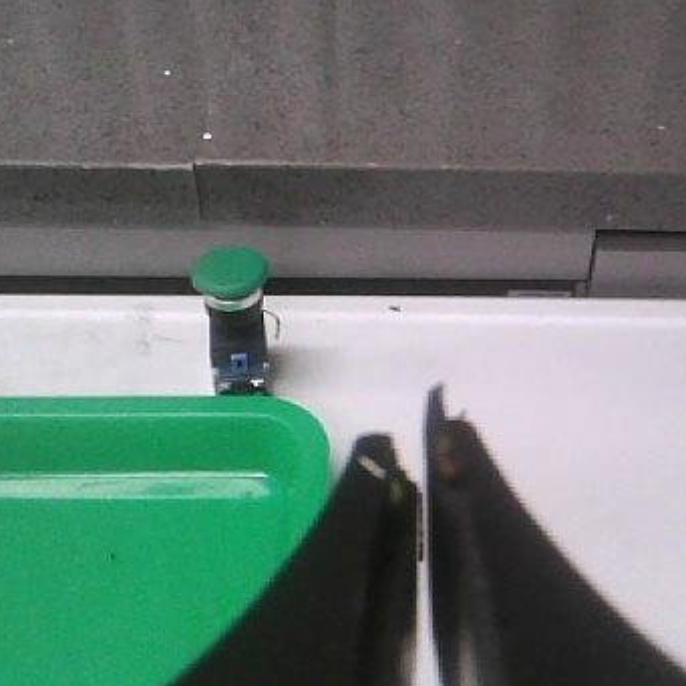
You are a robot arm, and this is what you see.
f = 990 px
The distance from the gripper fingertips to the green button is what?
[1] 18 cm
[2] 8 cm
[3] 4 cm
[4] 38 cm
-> [4]
